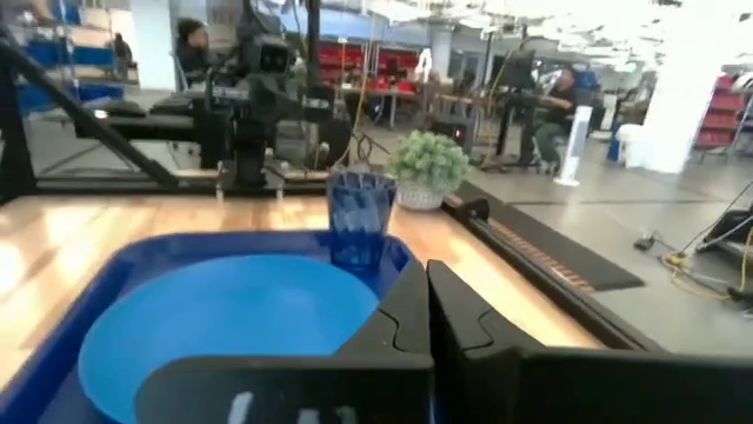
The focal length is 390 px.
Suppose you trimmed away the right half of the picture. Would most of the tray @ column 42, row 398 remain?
Yes.

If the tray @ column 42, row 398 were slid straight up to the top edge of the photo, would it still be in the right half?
No.

